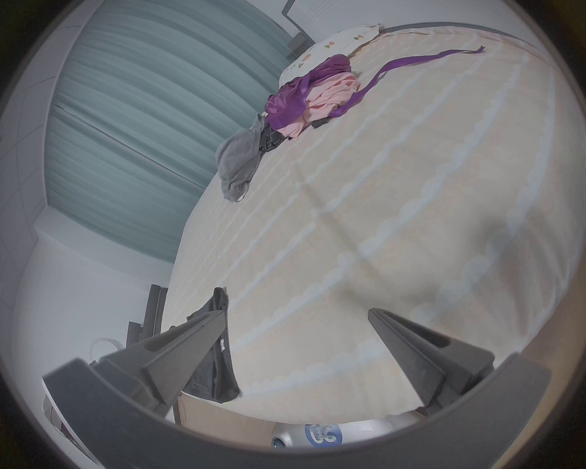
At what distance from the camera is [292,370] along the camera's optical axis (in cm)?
13.9

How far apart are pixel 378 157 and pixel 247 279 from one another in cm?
26.9

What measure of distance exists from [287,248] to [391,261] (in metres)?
0.135

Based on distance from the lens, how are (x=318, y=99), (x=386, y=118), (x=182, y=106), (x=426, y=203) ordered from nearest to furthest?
1. (x=426, y=203)
2. (x=386, y=118)
3. (x=318, y=99)
4. (x=182, y=106)

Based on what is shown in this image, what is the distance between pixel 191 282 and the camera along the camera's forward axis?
0.517 metres

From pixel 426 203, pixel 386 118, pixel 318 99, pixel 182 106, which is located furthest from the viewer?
pixel 182 106

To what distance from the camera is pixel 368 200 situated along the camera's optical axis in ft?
0.521

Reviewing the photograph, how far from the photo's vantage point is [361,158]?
185 mm

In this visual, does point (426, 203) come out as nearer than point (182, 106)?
Yes

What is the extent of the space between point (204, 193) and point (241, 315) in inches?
52.61

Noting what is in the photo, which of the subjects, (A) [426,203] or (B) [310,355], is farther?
(B) [310,355]

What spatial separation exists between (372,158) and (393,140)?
0.037 metres

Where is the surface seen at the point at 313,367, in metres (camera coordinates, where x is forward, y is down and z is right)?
(0.126, 0.129, 0.020)

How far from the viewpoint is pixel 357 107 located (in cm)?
23.1

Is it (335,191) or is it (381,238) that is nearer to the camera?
(381,238)

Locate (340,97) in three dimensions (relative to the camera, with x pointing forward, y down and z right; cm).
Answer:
(24.1, -26.8, 9.2)

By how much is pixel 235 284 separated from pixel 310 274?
0.580 feet

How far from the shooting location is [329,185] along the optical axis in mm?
209

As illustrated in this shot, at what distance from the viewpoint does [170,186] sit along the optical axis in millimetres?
1444

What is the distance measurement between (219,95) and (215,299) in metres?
1.575

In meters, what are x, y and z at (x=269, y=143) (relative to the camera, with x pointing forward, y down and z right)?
(0.434, -0.275, -0.070)

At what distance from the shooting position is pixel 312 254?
0.185m

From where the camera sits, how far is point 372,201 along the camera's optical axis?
0.155 meters
